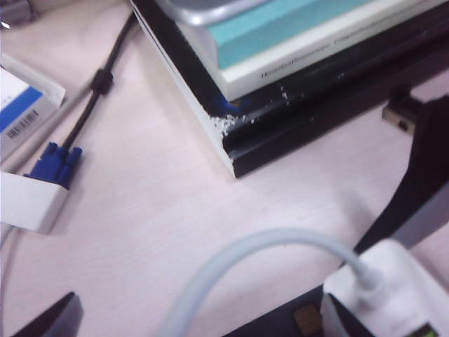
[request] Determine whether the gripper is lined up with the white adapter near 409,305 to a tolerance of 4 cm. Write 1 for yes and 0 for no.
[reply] 0
